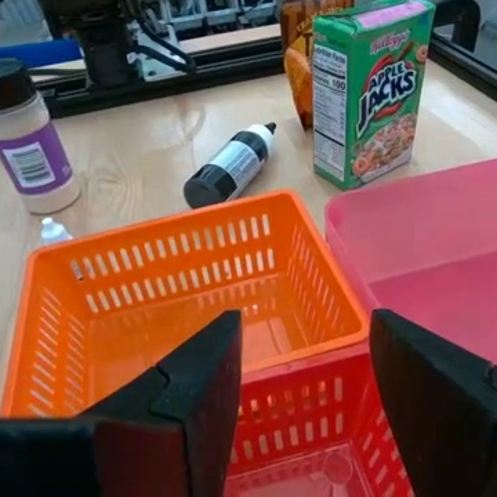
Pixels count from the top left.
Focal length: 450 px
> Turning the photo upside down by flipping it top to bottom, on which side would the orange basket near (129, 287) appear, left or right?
left
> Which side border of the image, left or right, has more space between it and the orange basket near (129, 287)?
right
